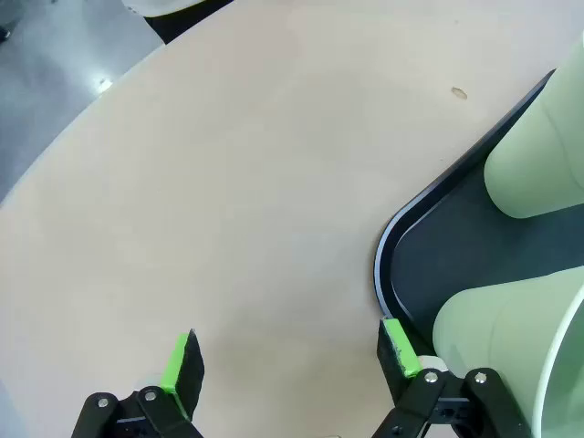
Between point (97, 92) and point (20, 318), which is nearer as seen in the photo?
point (20, 318)

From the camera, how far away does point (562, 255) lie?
0.705 ft

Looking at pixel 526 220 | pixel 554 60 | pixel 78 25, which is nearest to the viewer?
pixel 526 220

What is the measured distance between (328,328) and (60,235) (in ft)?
0.888

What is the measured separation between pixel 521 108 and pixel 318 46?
19.6cm

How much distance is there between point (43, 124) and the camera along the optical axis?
4.777 ft

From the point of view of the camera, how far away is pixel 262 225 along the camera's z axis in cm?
25.3

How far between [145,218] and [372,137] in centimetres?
20.2

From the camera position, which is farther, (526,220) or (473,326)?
(526,220)

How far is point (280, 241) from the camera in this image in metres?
0.249

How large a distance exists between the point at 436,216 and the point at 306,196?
0.102 metres

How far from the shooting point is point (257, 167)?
10.35 inches

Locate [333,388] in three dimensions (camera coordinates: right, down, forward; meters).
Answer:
(0.032, 0.123, 0.224)

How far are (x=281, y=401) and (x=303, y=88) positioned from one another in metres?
0.257

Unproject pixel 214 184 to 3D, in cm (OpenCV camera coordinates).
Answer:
(-6.2, -3.1, 26.5)

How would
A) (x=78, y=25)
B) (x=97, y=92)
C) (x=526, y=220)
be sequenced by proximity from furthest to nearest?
(x=78, y=25) → (x=97, y=92) → (x=526, y=220)

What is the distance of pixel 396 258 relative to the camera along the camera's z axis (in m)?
0.235

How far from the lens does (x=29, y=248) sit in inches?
11.04

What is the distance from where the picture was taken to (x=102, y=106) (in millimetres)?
299

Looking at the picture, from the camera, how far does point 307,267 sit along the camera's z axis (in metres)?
0.243

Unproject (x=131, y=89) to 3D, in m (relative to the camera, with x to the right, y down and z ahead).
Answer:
(-0.165, -0.137, 0.298)

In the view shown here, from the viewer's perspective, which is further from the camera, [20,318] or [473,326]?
[20,318]

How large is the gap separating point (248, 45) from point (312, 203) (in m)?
0.173
